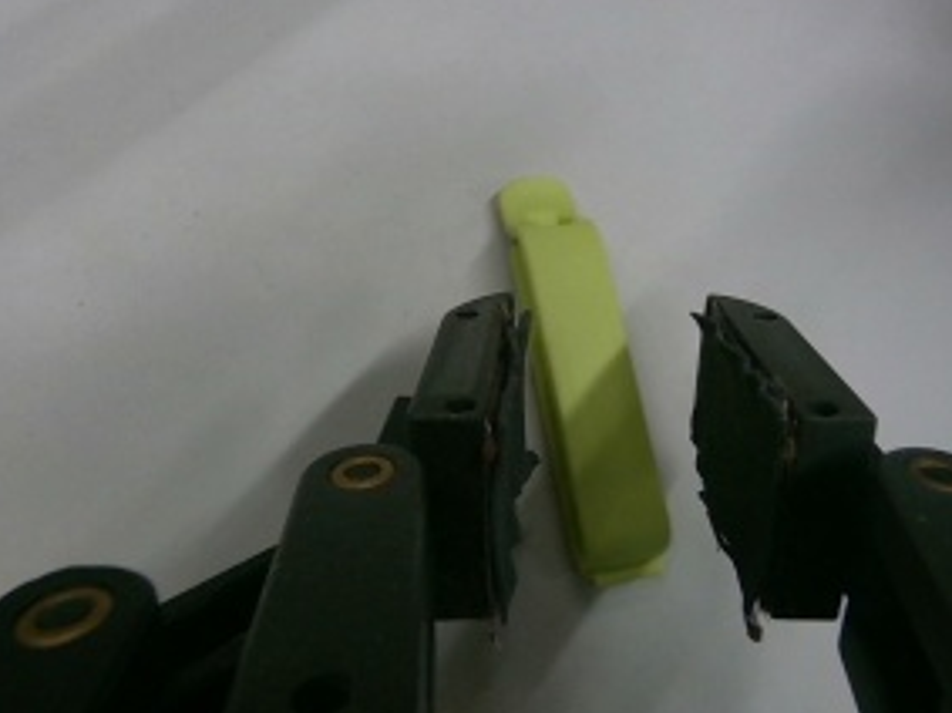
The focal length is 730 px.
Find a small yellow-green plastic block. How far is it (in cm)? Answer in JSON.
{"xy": [583, 374], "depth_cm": 10.7}
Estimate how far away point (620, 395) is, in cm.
10.7
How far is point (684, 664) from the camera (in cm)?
10.8
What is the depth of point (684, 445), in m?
0.120
